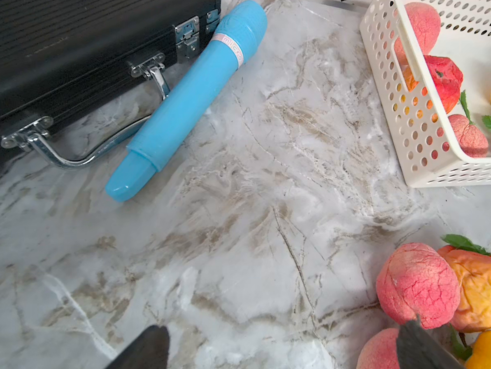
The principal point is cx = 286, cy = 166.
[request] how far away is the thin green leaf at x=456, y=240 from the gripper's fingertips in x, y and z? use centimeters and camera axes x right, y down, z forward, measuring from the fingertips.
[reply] (16.4, 0.4, 16.9)
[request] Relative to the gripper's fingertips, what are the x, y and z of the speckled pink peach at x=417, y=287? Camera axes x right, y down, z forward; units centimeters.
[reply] (10.3, 2.6, 11.7)
